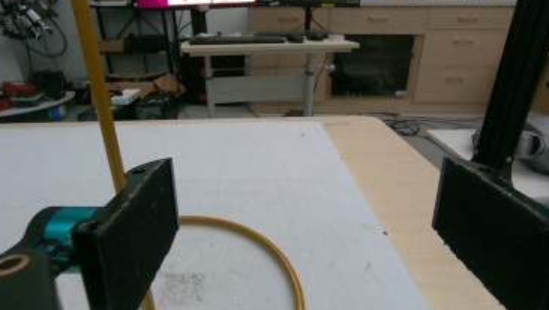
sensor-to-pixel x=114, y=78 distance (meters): 2.659
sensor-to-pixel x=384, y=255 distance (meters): 0.206
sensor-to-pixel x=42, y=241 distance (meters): 0.068
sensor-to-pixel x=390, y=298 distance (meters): 0.174
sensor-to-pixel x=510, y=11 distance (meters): 2.406
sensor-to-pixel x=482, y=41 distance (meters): 2.490
